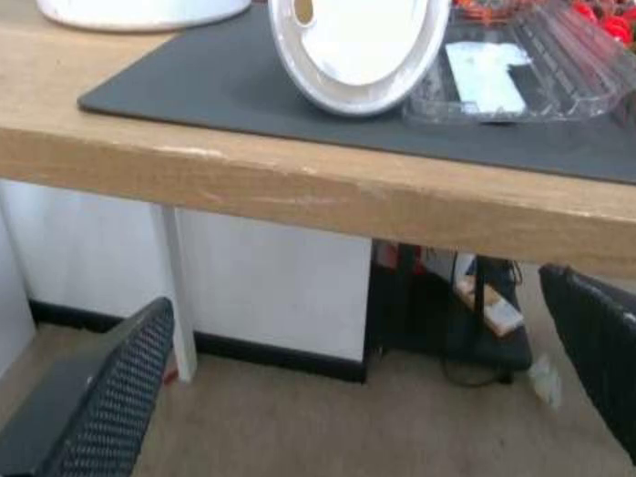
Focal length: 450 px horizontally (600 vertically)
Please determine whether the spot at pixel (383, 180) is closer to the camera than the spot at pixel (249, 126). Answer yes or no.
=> yes
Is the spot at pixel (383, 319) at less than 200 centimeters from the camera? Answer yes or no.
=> yes
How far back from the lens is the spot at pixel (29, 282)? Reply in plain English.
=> The spot at pixel (29, 282) appears at a camera distance of 113.2 centimeters.
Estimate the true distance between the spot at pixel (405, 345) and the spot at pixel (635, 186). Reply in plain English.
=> The direct distance between the spot at pixel (405, 345) and the spot at pixel (635, 186) works out to 95.3 centimeters.
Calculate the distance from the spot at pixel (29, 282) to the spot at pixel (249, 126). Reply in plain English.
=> Going straight from the spot at pixel (29, 282) to the spot at pixel (249, 126) covers 115.4 centimeters.
